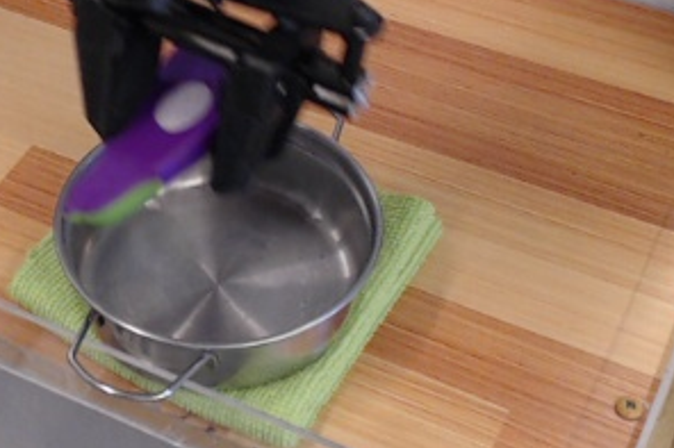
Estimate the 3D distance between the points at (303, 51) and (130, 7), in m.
0.053
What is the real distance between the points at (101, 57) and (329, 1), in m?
0.070
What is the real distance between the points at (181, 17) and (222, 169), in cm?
4.5
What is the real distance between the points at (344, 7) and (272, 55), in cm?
2.3
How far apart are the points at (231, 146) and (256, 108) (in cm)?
1.8
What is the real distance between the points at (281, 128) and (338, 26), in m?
0.056
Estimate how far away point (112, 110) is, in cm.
40.8
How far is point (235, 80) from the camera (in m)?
0.371
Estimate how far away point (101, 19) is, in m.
0.386
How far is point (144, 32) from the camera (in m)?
0.407
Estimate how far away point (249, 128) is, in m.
0.377
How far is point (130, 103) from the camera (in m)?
0.417
